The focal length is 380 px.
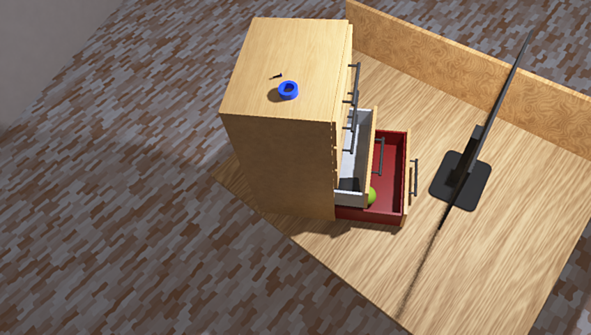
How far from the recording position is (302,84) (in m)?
0.968

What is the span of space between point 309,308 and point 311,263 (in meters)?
0.235

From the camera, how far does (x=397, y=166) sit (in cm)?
145.3

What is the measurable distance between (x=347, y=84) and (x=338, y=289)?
4.025 feet

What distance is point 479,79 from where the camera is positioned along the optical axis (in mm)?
1466

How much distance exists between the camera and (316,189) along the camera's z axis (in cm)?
119.3

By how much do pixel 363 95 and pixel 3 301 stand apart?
2251mm

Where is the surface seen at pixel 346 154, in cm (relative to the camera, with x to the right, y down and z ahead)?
(18.0, -4.6, 137.2)

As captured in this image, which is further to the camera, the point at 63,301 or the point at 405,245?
the point at 63,301

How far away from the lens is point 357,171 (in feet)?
4.367

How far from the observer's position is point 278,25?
3.611 ft

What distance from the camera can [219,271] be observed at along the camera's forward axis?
2.108 m

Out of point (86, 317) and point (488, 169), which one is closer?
point (488, 169)

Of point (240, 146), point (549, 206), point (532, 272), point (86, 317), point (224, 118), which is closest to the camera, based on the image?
point (224, 118)

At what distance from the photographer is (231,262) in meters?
2.127

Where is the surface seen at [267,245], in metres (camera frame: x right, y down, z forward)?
(-0.155, 0.436, 2.158)

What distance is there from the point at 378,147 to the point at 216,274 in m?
1.169
